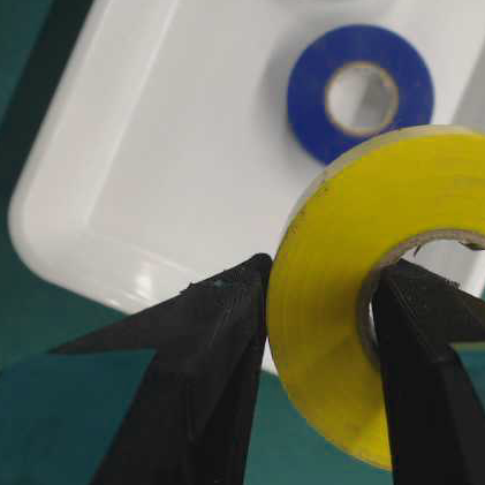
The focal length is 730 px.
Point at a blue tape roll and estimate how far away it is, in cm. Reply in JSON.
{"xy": [343, 45], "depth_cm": 37.2}
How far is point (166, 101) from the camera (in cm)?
39.1
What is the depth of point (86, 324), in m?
0.118
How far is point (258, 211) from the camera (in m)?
0.393
